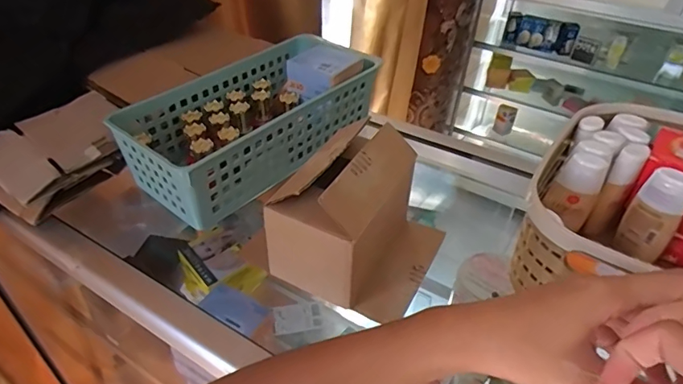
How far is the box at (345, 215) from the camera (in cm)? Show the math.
Edges: (267, 267), (416, 157)
Real span ≈ 15.8 cm
Span in the image = √((416 − 267)² + (267 − 157)²) = 185 px
Focal length ≈ 470 px
Distance from the camera = focal length × real span ÷ span in the image = 470 × 15.8 ÷ 185 = 40.1 cm
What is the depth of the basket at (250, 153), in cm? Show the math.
Edges: (128, 169), (380, 64)
Real span ≈ 30.3 cm
Span in the image = √((380 − 128)² + (169 − 64)²) = 273 px
Distance from the camera = focal length × real span ÷ span in the image = 470 × 30.3 ÷ 273 = 52.2 cm
